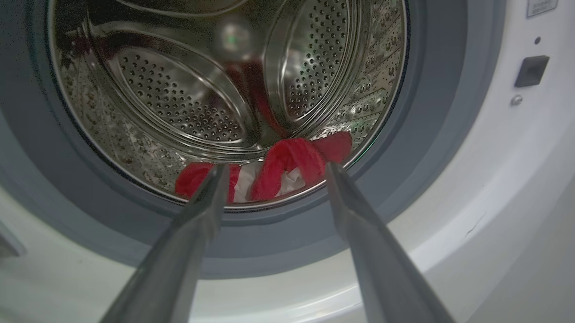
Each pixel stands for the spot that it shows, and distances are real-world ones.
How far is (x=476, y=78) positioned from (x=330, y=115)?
0.41 m

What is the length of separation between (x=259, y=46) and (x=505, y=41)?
1.453 ft

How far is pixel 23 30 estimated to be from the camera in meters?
0.14

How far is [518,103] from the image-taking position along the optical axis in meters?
0.19

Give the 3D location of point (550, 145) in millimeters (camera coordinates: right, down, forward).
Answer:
(226, -13, 202)

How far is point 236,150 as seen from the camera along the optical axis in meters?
0.61

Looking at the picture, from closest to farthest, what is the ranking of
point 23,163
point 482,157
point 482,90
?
1. point 23,163
2. point 482,90
3. point 482,157

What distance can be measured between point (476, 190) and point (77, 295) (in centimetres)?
39.0

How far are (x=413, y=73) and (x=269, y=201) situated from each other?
0.22 m

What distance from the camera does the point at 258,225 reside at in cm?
27.9

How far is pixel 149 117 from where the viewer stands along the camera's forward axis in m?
0.54

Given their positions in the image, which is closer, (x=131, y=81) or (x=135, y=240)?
(x=135, y=240)

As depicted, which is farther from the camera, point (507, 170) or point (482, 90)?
point (507, 170)

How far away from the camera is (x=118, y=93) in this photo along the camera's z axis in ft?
1.59

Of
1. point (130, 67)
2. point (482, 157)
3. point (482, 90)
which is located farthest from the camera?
point (130, 67)

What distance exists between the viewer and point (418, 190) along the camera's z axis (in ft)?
0.74

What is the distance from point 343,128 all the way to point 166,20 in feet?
1.35

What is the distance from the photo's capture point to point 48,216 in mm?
163

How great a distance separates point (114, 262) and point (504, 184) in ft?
1.18

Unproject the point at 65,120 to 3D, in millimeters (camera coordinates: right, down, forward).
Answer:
(-179, -33, 187)

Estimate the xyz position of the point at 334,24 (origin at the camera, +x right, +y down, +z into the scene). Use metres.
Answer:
(0.099, -0.291, 0.511)

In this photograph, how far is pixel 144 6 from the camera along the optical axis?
42.8 cm

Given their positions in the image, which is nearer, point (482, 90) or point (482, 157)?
point (482, 90)
